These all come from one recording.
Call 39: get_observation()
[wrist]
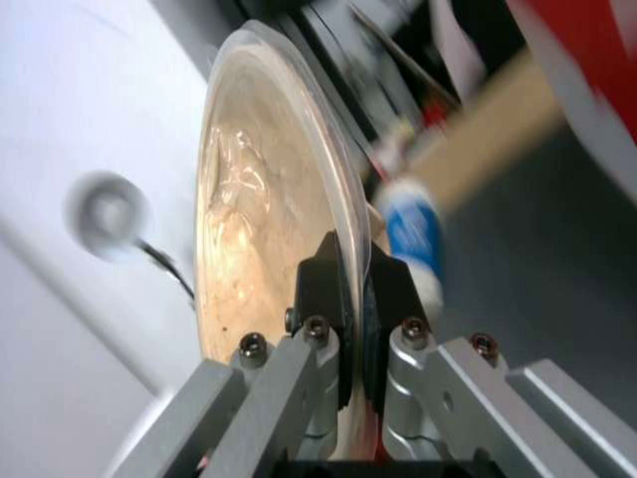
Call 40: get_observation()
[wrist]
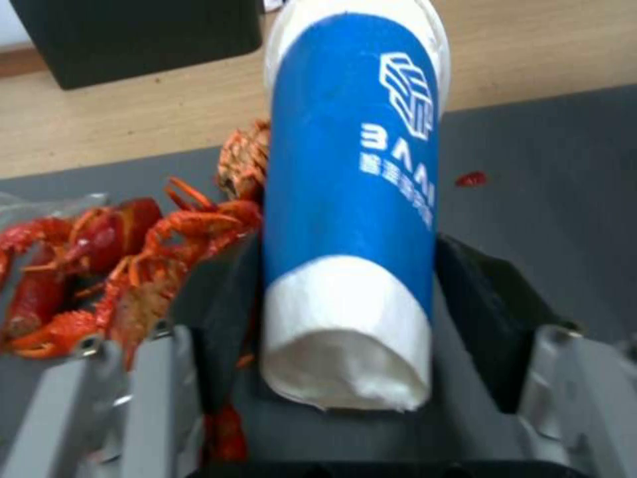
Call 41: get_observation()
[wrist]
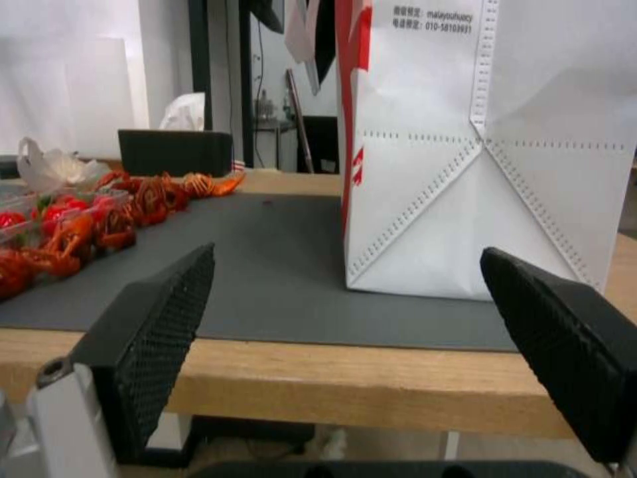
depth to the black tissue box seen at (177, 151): 73.5 centimeters
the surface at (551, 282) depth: 8.8 centimeters
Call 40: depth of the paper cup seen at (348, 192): 10.9 centimeters
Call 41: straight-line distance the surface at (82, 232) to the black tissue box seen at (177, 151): 49.5 centimeters
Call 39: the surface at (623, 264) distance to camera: 26.5 centimeters
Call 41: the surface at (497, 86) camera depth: 22.5 centimeters
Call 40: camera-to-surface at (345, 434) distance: 11.5 centimeters
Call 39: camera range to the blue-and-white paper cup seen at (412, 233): 42.0 centimeters
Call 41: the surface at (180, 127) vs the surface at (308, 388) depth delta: 59.5 centimeters
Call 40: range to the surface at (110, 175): 22.6 centimeters
